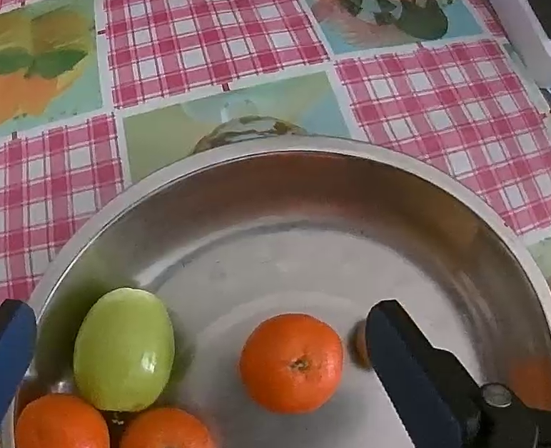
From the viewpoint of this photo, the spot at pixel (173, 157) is 8.3 in away.
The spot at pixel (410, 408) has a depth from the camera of 3.5 in.
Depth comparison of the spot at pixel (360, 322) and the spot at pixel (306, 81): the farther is the spot at pixel (306, 81).
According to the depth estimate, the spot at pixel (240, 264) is 7.6 in from the camera.
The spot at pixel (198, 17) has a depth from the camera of 9.4 in.
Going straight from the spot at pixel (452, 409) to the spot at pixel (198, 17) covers 9.6 in.
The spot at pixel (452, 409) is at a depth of 2.9 in.
